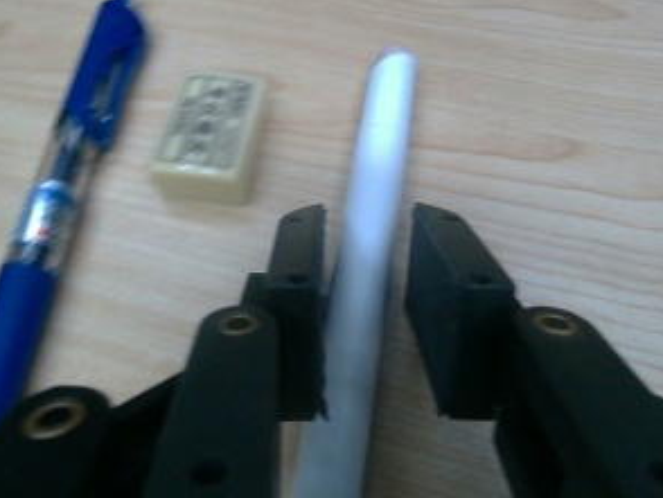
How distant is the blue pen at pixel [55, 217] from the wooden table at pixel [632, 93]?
15.6 cm
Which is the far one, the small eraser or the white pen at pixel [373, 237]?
the small eraser
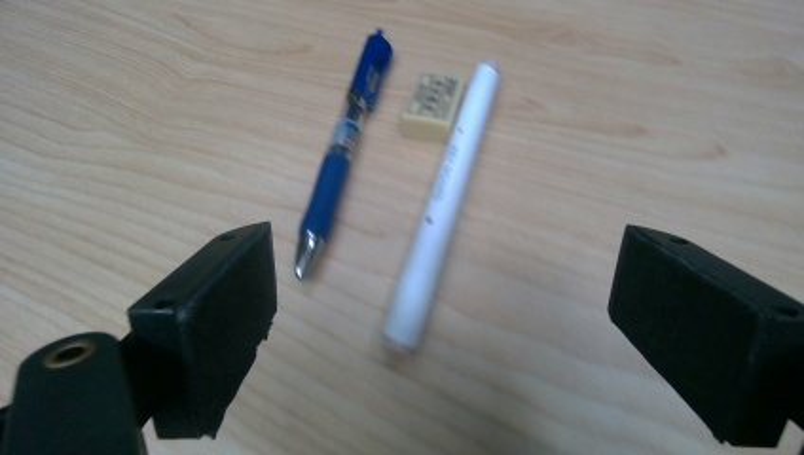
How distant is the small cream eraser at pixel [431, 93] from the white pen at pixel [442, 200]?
5.9 cm
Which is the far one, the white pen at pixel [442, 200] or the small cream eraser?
the small cream eraser
